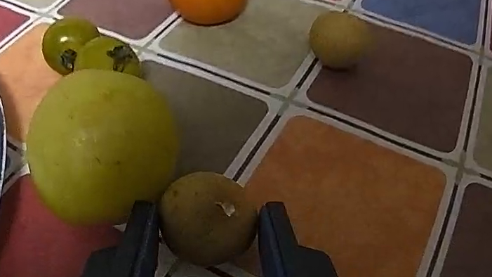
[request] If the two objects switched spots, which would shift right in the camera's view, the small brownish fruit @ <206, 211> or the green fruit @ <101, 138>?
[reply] The green fruit.
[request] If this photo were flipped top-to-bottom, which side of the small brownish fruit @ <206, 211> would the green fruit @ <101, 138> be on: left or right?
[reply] Left.
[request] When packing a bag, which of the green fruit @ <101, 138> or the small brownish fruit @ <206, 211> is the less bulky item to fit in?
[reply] The small brownish fruit.
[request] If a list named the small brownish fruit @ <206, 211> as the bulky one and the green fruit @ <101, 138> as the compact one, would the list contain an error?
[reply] Yes.
